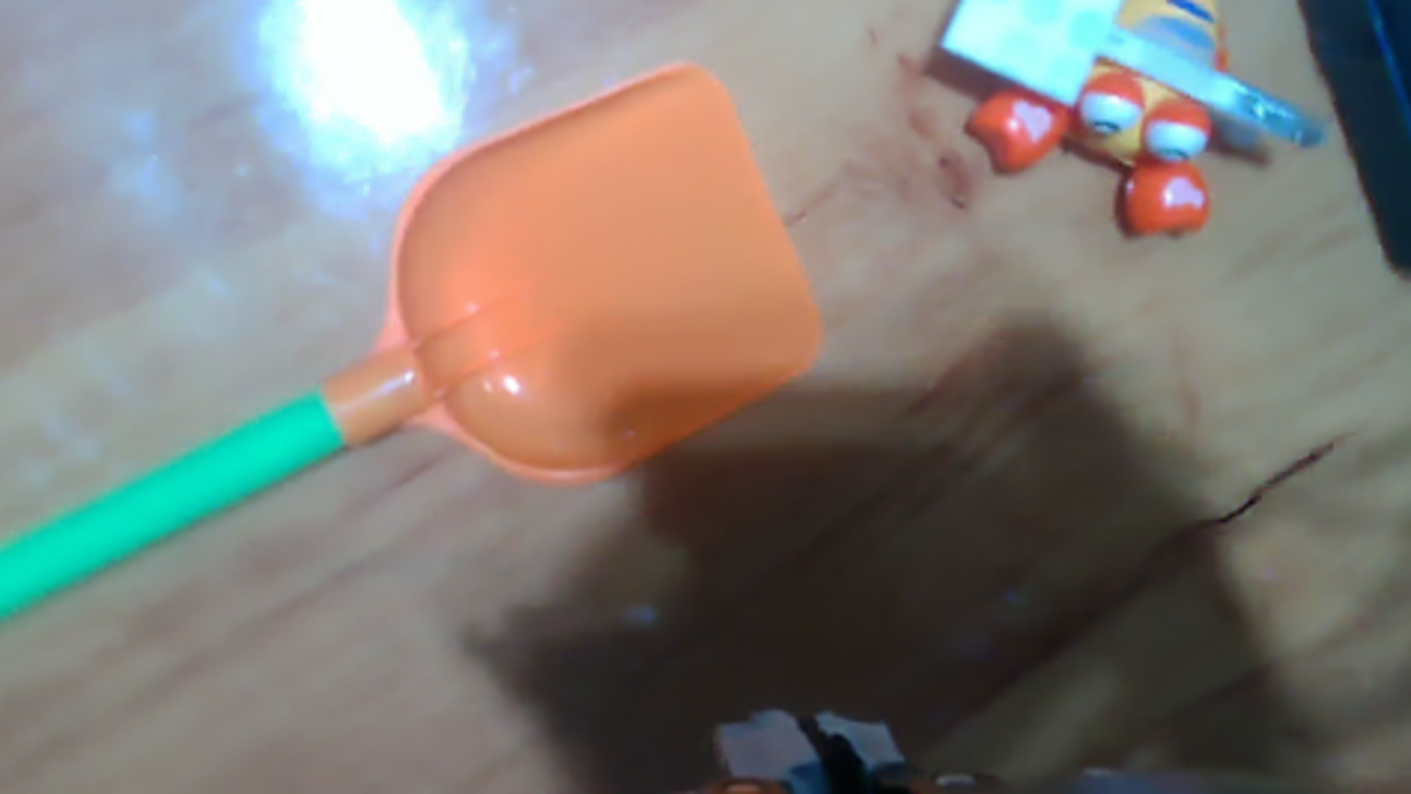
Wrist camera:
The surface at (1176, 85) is 0.04 m above the work surface.
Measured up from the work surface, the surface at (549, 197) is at 0.02 m.
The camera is 0.41 m above the work surface.
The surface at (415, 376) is 0.03 m above the work surface.
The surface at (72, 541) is 0.03 m above the work surface.
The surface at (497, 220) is 0.02 m above the work surface.
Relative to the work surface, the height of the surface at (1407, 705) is 0.00 m.
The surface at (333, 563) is 0.00 m above the work surface.
